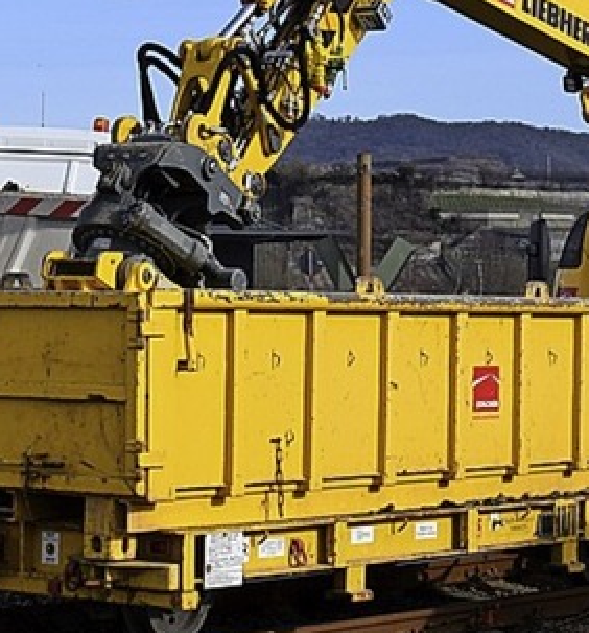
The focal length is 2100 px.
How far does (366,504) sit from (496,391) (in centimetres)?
113

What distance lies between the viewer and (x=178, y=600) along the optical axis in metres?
10.1

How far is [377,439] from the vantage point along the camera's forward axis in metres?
10.9

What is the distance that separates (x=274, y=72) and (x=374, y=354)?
2.10 m

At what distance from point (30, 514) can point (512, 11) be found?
5.40 metres

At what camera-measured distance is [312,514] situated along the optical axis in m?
10.7

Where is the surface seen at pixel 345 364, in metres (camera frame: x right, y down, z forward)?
(0.26, 0.24, 10.68)

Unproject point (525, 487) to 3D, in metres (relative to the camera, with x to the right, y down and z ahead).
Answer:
(1.30, 0.96, 11.91)

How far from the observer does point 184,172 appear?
11.3m

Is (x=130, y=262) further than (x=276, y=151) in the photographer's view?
No

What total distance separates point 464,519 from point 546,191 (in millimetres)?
64573

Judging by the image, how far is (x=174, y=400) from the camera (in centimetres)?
986

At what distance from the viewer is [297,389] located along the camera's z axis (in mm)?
10477

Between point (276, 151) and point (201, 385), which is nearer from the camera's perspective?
point (201, 385)

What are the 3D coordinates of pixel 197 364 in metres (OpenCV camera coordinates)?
(-0.46, 0.23, 9.93)

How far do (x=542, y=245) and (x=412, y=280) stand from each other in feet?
74.3

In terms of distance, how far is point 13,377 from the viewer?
404 inches

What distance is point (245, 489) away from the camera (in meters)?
10.3

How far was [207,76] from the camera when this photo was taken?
11.9 metres

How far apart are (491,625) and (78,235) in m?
3.30

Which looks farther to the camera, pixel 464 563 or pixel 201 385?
pixel 464 563
